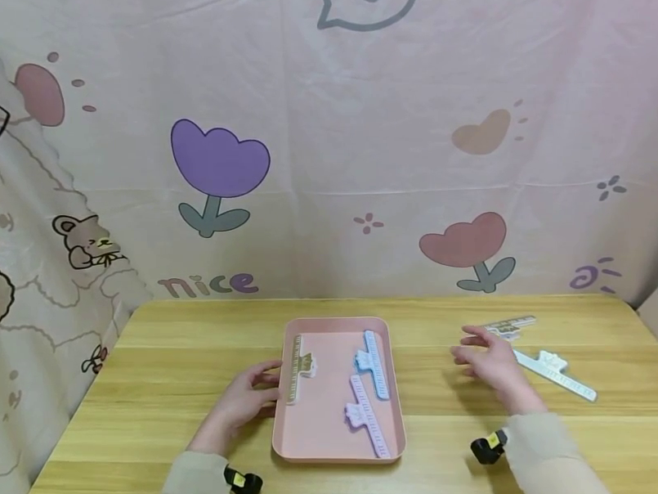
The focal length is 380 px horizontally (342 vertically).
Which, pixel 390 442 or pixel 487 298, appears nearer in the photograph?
pixel 390 442

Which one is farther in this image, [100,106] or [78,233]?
[78,233]

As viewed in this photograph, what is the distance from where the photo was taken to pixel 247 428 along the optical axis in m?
0.554

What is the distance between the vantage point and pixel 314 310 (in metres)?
0.754

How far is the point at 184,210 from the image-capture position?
62.2cm

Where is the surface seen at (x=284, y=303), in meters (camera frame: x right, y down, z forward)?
(-0.093, 0.132, 0.781)

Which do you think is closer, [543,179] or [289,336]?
[543,179]

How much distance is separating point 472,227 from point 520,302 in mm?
246

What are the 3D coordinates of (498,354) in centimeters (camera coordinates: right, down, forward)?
(24.2, 17.0, 54.5)

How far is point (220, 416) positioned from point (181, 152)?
40.9 cm

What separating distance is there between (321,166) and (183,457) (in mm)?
458

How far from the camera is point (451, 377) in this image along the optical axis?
634mm

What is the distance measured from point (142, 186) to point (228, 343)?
0.345 m

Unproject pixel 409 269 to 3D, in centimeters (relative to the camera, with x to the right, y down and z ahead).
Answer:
(15.2, 4.8, 72.7)

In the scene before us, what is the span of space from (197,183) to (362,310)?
0.402m

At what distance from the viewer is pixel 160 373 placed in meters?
0.652

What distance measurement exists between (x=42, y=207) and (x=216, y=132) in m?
0.303

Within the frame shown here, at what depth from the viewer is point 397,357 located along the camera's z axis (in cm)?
67.1

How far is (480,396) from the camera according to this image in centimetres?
61.4

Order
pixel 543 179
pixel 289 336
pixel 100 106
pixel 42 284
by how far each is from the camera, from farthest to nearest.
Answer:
1. pixel 289 336
2. pixel 543 179
3. pixel 42 284
4. pixel 100 106

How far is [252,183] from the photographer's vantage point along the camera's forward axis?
58.4 centimetres

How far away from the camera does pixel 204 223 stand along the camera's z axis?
64.4 centimetres

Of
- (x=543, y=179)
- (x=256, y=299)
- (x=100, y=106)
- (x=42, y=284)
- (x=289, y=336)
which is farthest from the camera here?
(x=256, y=299)
